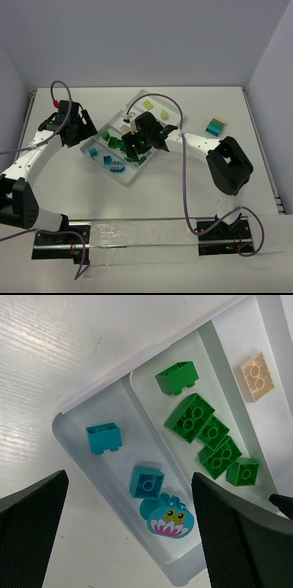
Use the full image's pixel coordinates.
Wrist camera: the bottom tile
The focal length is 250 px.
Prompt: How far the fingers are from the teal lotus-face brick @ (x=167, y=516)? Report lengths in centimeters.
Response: 15.7 centimeters

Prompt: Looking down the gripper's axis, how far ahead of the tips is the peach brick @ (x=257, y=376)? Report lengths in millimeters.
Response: 161 millimeters

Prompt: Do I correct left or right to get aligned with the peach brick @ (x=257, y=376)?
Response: right

